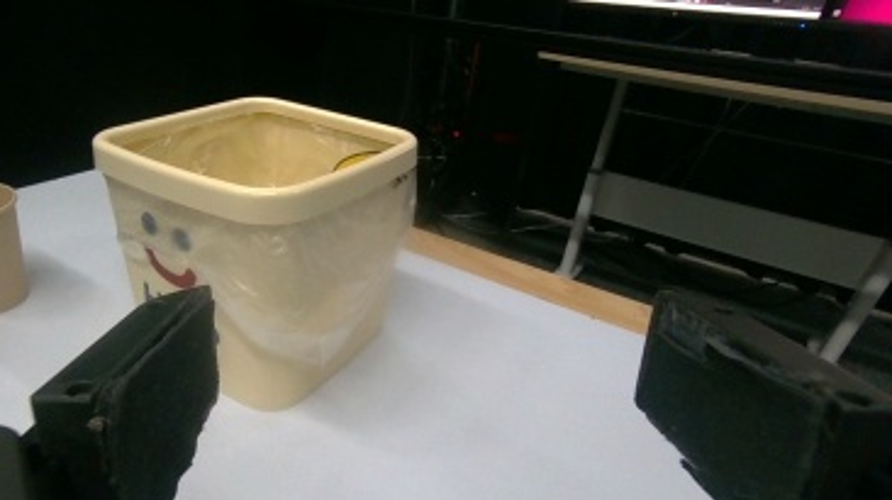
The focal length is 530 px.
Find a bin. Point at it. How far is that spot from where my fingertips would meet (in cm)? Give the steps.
Where the fingertips would meet: at (416, 323), depth ≈ 11.2 cm
Bin: at (223, 213), depth ≈ 26.1 cm
Ahead = object depth - fingertip depth = 26.1 - 11.2 = 14.9 cm
Right of the fingertips ≈ -8.3 cm
Down from the fingertips ≈ -4.5 cm
Distance = √(ahead² + right² + down²) = √(14.9² + (-8.3)² + (-4.5)²) = 17.6 cm
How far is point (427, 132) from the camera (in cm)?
208.7
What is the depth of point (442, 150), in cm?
213.4
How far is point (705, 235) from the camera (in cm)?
170.1
